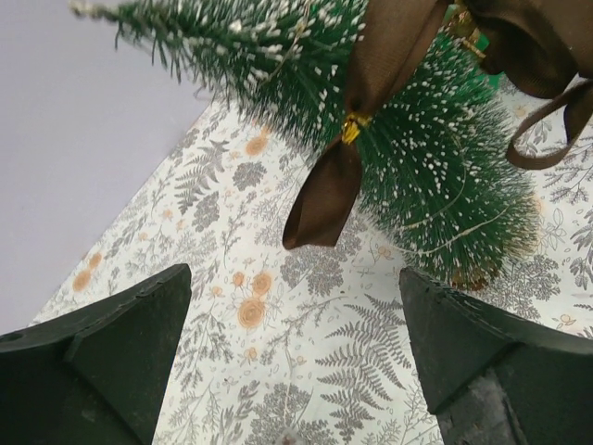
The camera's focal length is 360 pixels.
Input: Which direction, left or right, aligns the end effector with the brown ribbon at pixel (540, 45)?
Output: right
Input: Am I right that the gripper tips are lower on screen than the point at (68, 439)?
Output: no
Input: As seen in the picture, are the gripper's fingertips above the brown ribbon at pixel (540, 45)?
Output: no
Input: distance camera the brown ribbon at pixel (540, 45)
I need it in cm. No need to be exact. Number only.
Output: 13
